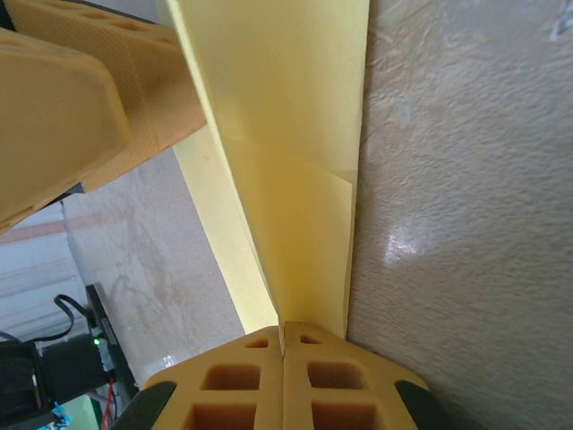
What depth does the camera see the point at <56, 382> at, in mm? 364 millimeters.
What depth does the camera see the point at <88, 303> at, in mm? 488 millimeters.
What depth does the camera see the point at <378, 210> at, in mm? 65 millimeters.
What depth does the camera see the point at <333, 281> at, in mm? 76 millimeters.
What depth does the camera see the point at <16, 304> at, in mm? 650 millimeters.
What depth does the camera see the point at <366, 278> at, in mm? 71 millimeters.
